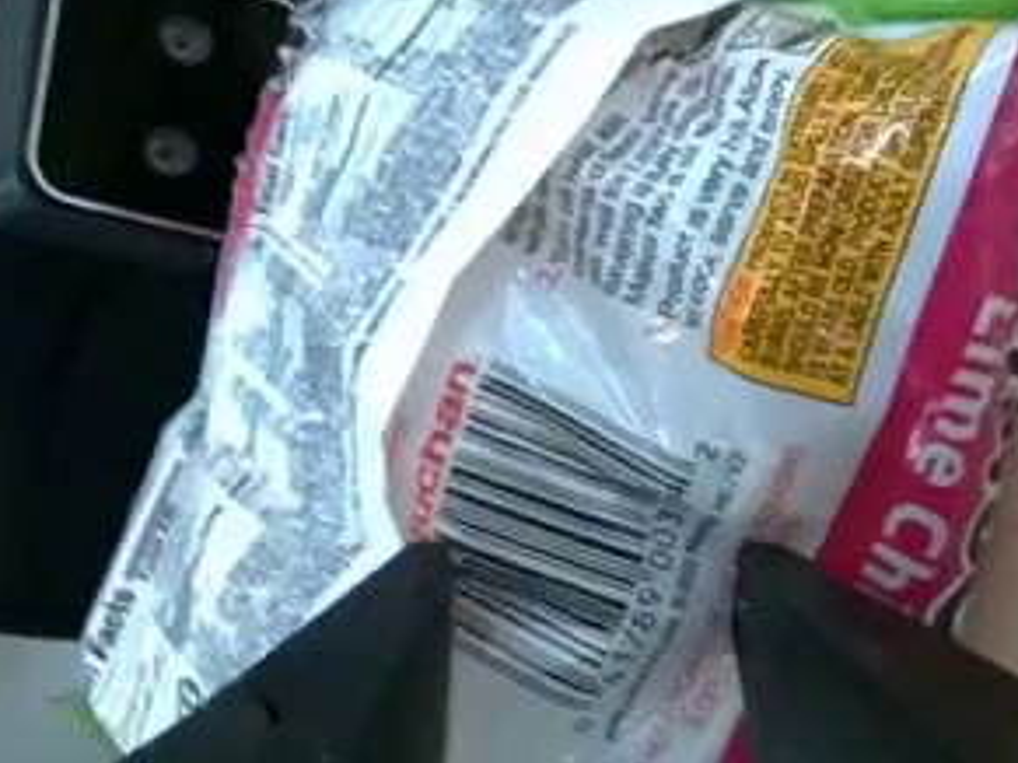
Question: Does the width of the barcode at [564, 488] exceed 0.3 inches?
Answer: Yes

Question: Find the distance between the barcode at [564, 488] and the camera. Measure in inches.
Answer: 3.7 inches

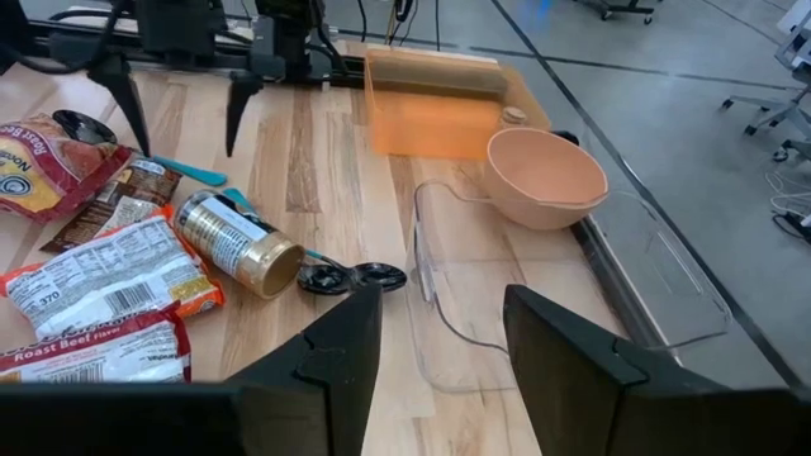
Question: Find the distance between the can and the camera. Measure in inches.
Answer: 14.1 inches

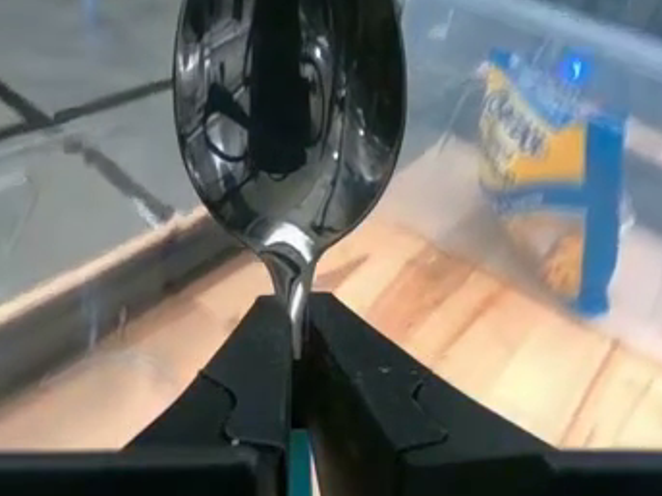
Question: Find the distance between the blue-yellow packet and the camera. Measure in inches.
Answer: 12.1 inches

